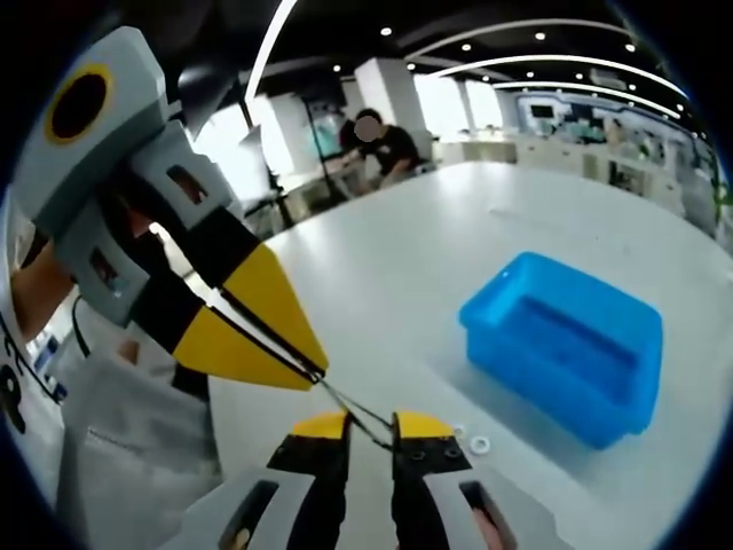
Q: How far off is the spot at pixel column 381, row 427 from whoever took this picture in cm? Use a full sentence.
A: The depth of the spot at pixel column 381, row 427 is 17 centimetres.
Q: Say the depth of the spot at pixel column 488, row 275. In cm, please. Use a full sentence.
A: The depth at the spot at pixel column 488, row 275 is 28 centimetres.
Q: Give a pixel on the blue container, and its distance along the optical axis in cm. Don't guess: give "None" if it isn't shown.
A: column 568, row 343, 17 centimetres
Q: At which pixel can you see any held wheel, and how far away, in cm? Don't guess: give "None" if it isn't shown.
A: None
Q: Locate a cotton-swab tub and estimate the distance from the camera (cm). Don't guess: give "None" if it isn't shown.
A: None
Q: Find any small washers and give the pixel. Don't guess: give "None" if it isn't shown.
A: column 481, row 444
